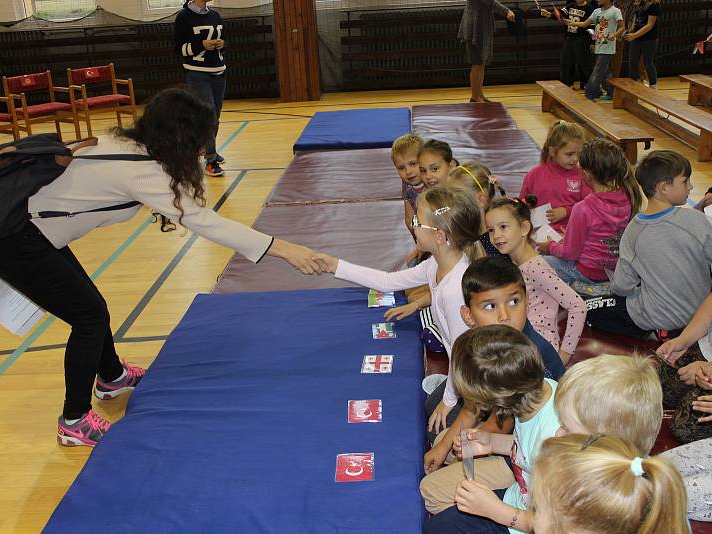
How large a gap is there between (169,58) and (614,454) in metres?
12.2

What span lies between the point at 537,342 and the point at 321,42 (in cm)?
1076

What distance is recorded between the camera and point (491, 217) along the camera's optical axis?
311cm

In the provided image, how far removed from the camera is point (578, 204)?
12.5ft

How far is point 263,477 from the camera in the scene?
8.59 ft

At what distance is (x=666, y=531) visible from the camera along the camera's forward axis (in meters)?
1.39

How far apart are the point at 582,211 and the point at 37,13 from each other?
39.3 feet

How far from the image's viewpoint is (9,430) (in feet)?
11.6

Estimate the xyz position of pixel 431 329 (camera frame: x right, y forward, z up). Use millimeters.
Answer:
(361, 3530, -299)

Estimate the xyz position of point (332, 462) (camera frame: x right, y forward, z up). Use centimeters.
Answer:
(-8, 266, -71)

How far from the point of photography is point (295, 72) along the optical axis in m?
11.7

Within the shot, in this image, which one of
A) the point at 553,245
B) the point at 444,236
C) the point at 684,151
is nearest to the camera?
the point at 444,236

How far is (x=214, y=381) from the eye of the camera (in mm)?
3285

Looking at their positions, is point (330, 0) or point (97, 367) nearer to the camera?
point (97, 367)

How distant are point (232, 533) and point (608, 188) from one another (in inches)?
99.1

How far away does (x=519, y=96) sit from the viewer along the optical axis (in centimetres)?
1123

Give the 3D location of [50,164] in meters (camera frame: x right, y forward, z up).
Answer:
(-1.25, 3.00, 0.42)

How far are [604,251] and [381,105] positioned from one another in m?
7.75

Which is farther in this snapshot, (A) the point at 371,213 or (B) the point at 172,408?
(A) the point at 371,213

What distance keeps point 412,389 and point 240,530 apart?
974 millimetres

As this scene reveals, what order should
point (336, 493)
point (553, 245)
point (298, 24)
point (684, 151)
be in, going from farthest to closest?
1. point (298, 24)
2. point (684, 151)
3. point (553, 245)
4. point (336, 493)

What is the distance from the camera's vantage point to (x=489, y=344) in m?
2.11
